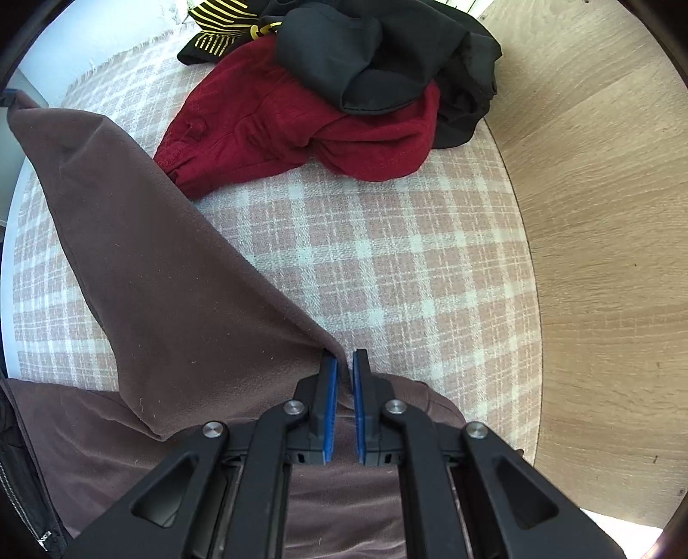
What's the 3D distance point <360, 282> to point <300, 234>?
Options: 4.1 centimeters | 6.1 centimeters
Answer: 6.1 centimeters
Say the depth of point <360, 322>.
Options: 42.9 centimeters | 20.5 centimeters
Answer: 20.5 centimeters
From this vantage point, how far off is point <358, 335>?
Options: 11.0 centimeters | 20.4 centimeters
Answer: 20.4 centimeters
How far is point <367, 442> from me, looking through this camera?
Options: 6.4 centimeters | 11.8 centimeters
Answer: 6.4 centimeters
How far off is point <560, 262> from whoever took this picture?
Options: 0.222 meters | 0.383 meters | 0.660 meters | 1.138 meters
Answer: 0.222 meters
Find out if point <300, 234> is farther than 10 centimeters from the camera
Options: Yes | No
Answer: Yes
